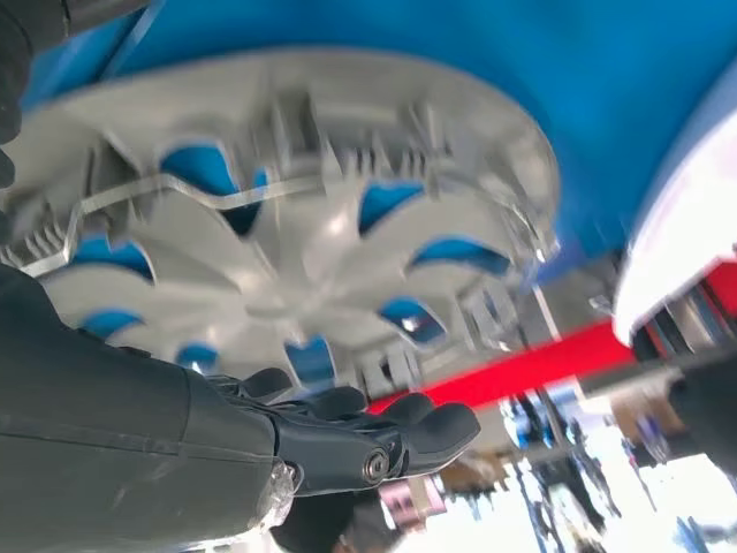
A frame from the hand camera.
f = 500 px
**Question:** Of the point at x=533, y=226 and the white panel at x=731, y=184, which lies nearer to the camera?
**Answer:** the point at x=533, y=226

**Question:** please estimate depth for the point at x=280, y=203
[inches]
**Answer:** 10.3 in

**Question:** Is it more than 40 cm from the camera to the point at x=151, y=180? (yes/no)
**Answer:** no

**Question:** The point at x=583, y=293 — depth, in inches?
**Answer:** 19.5 in

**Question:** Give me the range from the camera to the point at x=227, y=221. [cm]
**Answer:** 26.5 cm

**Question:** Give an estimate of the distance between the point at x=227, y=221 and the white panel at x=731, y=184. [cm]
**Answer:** 33.7 cm

